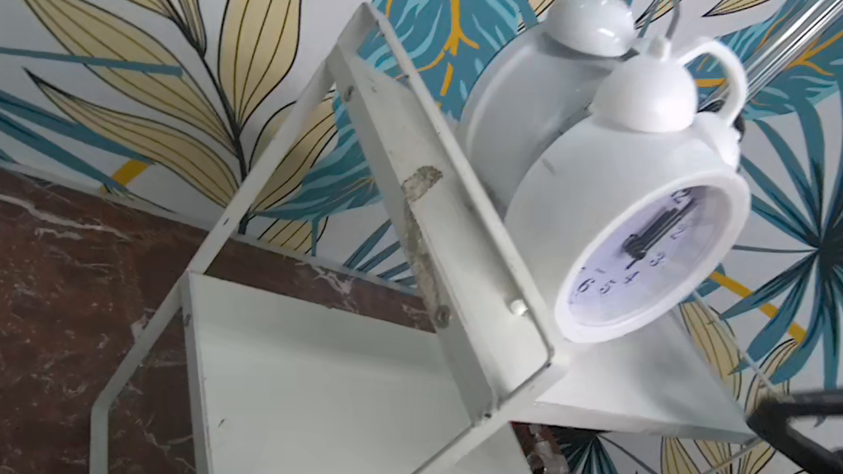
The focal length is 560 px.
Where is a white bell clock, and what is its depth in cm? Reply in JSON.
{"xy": [601, 160], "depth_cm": 19.9}
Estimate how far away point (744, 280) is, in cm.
79.4
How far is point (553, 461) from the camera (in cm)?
78.0
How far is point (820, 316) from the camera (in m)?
0.722
